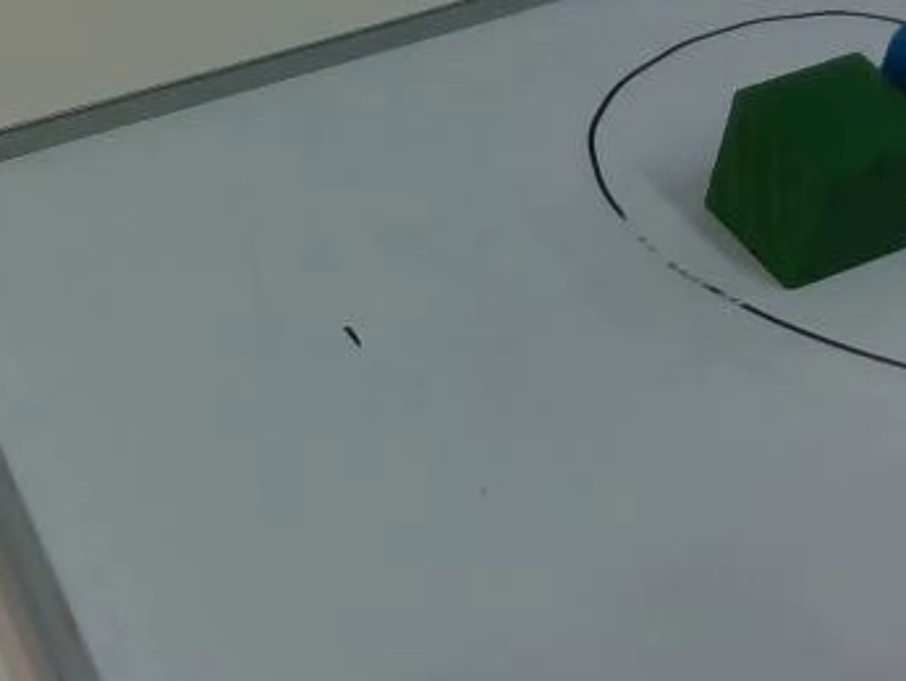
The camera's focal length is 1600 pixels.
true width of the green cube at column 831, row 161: 7.6 cm
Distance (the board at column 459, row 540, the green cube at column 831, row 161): 16.9 cm
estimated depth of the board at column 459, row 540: 46.9 cm
